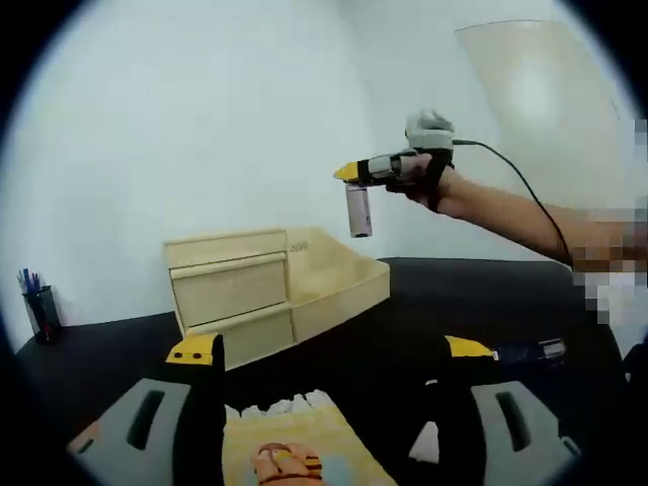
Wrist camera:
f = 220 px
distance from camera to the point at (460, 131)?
55.3 cm
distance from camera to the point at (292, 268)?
40.2 cm
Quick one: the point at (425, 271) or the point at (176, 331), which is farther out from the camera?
the point at (425, 271)
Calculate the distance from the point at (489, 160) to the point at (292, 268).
66.9 cm
